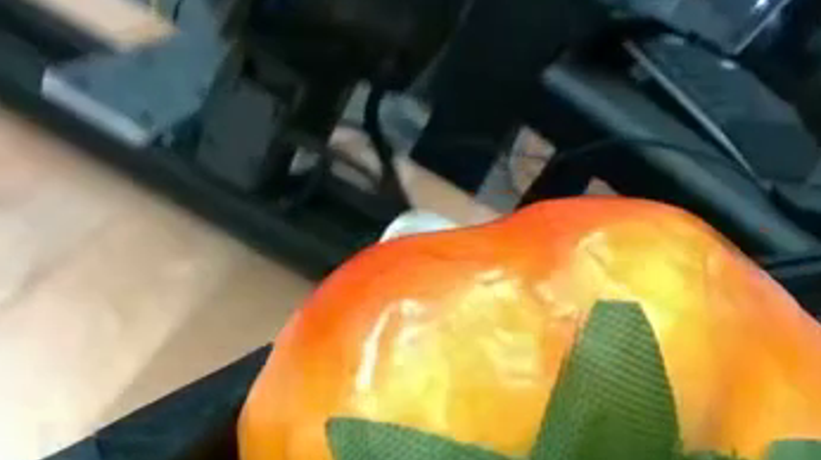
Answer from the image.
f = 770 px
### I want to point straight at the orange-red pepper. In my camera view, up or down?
up

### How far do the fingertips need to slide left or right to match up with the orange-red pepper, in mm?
left by 13 mm

